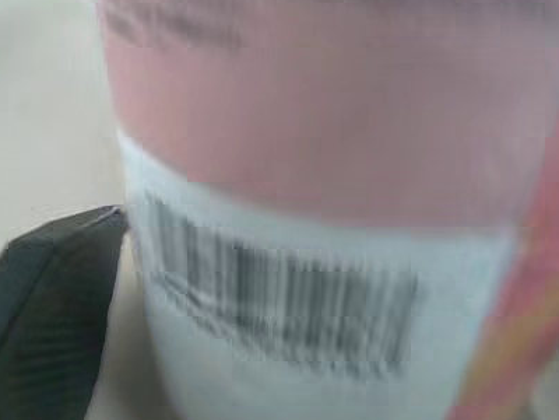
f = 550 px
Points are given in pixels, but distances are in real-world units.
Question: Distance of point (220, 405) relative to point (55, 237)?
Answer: 0.030 m

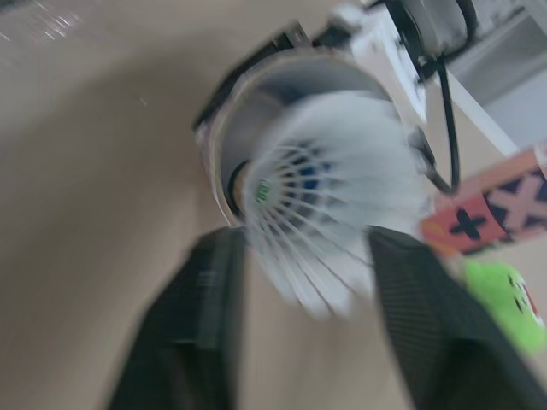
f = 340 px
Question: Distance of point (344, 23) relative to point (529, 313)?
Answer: 0.355 m

